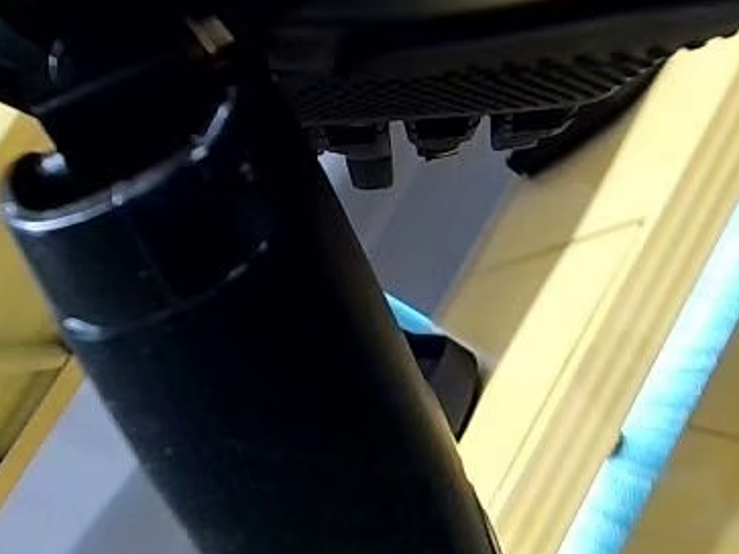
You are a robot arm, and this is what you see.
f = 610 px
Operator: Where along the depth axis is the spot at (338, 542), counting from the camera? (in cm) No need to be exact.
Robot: I'd say 7 centimetres.
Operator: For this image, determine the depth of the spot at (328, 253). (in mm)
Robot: Somewhere near 61 millimetres.
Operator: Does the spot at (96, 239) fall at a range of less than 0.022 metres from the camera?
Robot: no
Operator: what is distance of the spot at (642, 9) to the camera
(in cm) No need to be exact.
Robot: Estimated at 5 centimetres.
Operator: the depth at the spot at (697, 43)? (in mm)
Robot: Its depth is about 64 millimetres.
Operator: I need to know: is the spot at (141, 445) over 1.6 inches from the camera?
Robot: yes
